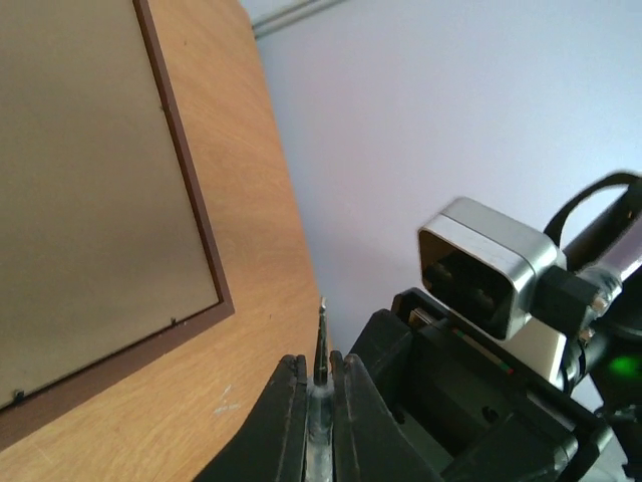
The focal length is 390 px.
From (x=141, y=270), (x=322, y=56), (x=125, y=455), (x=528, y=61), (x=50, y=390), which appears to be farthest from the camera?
(x=322, y=56)

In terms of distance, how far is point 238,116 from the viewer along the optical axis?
23.11 inches

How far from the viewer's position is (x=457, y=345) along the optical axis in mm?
169

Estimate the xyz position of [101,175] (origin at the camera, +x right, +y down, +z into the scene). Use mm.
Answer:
(-161, -47, 290)

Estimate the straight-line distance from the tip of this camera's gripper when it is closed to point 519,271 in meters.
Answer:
0.07

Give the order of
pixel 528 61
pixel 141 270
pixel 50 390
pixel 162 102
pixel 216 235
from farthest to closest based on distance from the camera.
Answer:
pixel 528 61
pixel 216 235
pixel 162 102
pixel 141 270
pixel 50 390

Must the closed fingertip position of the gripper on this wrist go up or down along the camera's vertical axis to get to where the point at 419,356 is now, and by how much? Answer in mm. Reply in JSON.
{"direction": "down", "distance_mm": 20}

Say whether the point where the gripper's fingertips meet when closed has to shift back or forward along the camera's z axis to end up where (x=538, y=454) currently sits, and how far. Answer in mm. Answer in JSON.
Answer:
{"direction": "forward", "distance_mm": 35}

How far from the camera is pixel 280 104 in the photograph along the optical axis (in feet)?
2.64

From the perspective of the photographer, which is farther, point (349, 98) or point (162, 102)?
point (349, 98)

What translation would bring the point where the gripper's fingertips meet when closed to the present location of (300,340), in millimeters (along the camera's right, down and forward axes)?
(-27, 121, 495)

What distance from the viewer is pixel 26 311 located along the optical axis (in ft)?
0.70

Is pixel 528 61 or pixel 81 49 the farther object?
pixel 528 61

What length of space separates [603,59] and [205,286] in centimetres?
72.7

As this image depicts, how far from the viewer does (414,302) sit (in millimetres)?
198

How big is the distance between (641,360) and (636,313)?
0.06 m

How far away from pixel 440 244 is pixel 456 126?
640 mm

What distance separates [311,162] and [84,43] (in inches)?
19.82

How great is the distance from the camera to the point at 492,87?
0.70 metres

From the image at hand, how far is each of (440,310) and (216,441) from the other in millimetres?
258

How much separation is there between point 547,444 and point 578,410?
26 millimetres

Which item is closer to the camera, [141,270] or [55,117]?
[55,117]

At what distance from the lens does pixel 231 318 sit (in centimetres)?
42.0

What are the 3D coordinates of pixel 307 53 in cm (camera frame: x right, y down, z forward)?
(-2.1, -37.3, 79.2)

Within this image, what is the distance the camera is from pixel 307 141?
787 millimetres

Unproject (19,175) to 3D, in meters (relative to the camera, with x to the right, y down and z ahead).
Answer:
(-0.176, -0.037, 0.229)

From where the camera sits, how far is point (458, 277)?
14.7 centimetres
